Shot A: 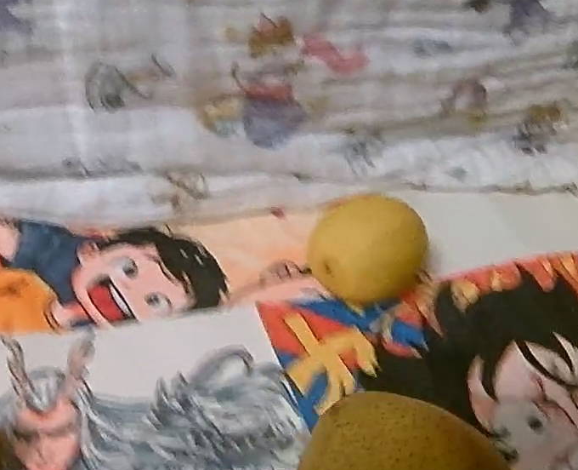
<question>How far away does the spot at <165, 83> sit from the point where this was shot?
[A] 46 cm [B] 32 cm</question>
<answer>B</answer>
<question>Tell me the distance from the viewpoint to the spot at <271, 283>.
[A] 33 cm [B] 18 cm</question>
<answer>A</answer>
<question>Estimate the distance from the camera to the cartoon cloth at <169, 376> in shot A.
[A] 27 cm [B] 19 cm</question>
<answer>A</answer>
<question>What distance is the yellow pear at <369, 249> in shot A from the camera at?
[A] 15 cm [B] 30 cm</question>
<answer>B</answer>
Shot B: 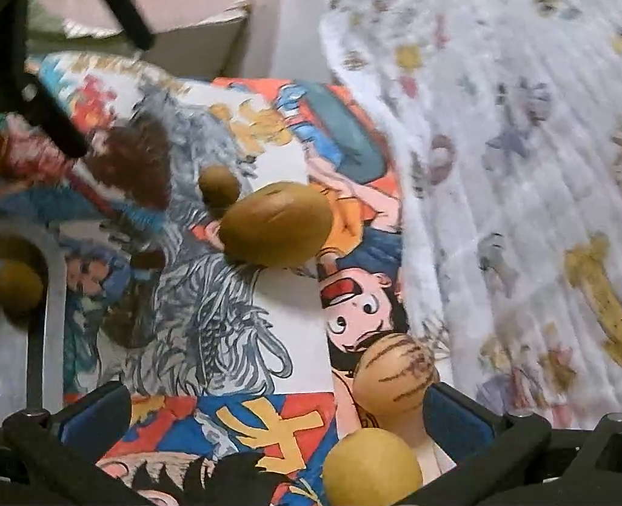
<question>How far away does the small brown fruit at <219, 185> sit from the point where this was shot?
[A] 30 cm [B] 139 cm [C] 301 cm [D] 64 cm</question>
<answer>A</answer>
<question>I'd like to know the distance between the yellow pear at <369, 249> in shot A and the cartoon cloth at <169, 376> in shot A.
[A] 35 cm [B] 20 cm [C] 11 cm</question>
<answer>C</answer>
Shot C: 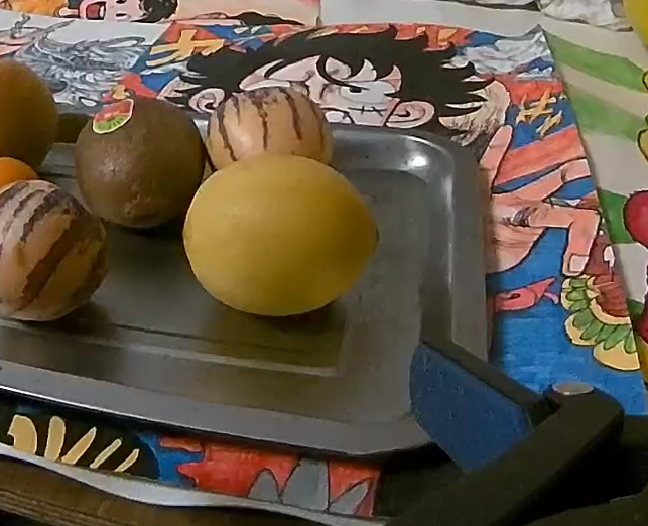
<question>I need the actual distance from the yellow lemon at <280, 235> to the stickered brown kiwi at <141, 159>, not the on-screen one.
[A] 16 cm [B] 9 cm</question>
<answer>B</answer>
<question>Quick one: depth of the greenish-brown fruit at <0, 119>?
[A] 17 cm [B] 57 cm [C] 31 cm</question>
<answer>C</answer>
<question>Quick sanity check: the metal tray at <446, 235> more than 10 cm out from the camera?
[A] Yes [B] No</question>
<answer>A</answer>
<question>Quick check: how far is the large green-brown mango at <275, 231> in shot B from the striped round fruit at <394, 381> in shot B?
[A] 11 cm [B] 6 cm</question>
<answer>A</answer>
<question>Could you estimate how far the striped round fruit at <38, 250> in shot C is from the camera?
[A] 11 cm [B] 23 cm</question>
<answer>B</answer>
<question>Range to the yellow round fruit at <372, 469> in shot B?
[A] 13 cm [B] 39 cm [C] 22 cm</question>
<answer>C</answer>
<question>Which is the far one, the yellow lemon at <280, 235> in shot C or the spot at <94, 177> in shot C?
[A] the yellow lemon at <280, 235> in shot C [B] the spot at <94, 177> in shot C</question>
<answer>B</answer>
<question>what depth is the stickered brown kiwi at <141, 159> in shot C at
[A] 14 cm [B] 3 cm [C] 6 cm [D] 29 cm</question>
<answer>D</answer>
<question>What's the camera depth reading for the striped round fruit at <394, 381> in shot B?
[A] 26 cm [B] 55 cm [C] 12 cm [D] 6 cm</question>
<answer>A</answer>
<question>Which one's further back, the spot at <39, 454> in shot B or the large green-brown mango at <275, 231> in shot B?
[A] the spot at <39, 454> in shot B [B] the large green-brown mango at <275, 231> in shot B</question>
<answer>B</answer>
